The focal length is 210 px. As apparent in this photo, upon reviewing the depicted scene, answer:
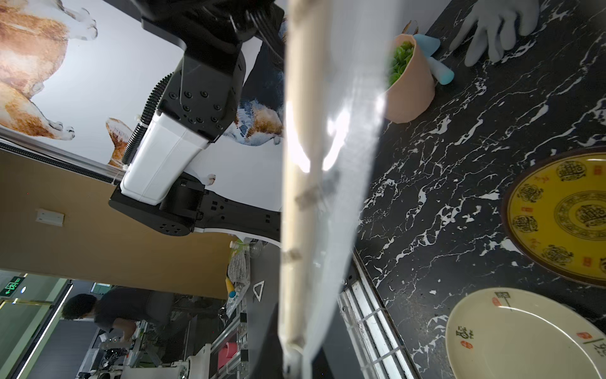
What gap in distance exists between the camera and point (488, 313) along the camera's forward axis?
280 millimetres

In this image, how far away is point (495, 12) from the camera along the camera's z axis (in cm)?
38.6

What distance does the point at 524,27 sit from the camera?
13.70 inches

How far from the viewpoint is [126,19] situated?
1.437 ft

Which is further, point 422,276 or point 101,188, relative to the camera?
point 101,188

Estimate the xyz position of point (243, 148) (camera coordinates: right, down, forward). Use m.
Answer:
(-0.161, -0.128, 0.672)

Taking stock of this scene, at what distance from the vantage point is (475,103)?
15.27 inches

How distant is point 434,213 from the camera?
0.384m

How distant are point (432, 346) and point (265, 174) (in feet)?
1.955

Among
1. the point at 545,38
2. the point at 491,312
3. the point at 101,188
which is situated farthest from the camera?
the point at 101,188

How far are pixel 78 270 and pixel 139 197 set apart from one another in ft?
3.301

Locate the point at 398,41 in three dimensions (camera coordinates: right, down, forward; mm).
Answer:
(213, -286, 430)

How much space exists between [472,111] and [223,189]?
2.248 feet

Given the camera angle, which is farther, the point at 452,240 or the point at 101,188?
the point at 101,188

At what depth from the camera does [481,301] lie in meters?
0.286

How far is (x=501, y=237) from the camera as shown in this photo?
0.302 m

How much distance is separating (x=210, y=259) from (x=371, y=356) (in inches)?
42.88
